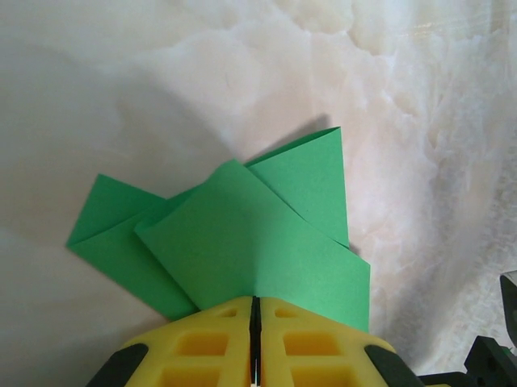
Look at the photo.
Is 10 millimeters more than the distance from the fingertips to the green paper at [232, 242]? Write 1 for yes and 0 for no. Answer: 0
